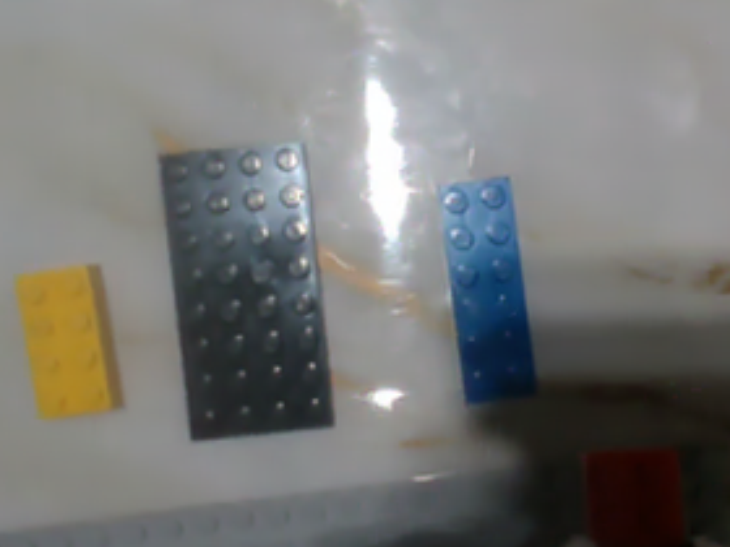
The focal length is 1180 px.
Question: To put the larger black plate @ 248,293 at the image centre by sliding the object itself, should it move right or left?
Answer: Right

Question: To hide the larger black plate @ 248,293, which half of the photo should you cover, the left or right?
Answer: Left

